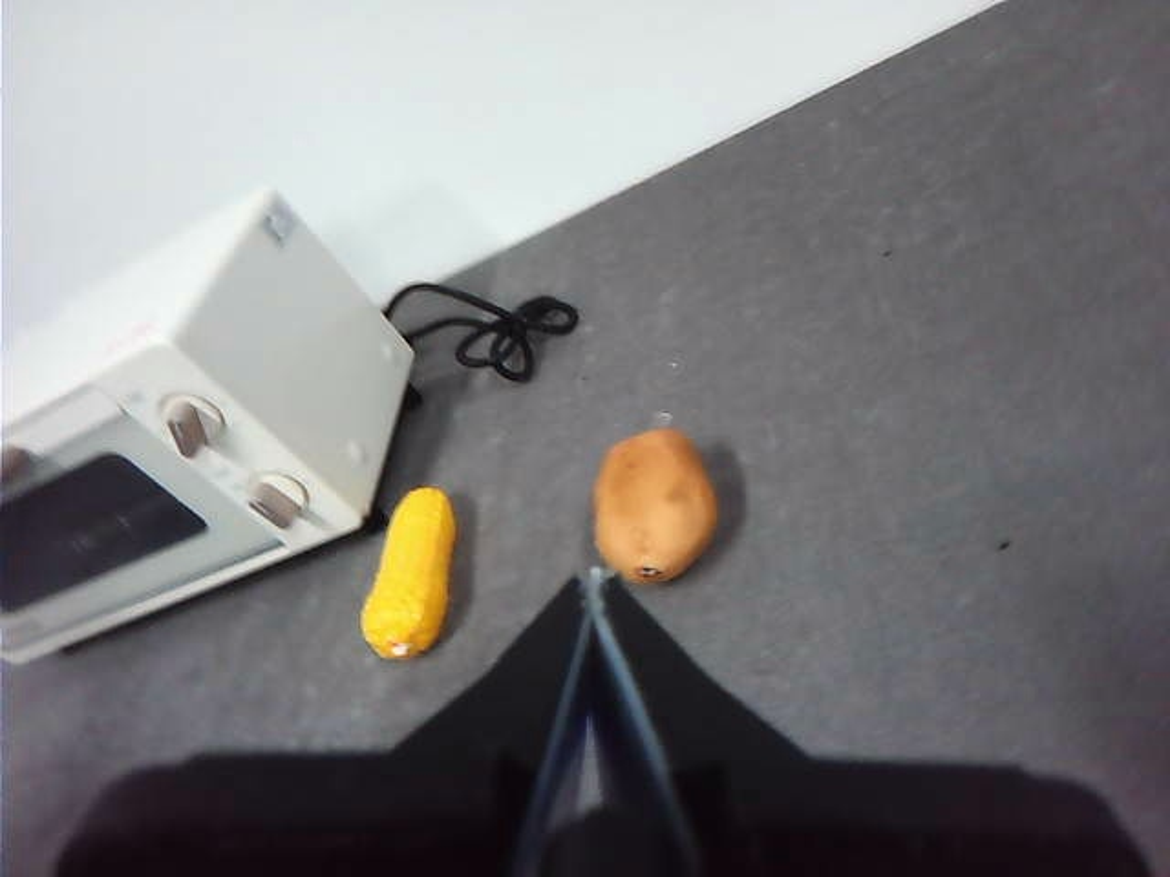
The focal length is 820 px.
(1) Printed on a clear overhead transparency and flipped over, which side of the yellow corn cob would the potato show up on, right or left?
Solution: left
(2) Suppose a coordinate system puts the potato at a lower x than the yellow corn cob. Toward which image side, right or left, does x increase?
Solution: left
